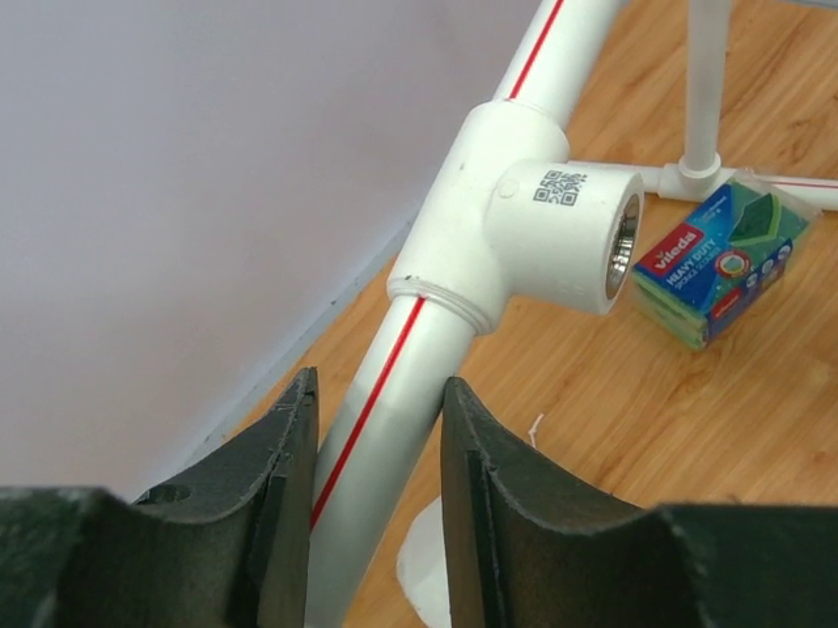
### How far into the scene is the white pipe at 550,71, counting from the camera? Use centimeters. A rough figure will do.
The white pipe at 550,71 is at a depth of 17cm.

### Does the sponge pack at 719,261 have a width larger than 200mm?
No

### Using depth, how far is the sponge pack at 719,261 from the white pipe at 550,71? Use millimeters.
The real-world distance between the sponge pack at 719,261 and the white pipe at 550,71 is approximately 358mm.

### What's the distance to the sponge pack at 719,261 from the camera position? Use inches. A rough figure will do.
Looking through the camera, the sponge pack at 719,261 is about 18in away.

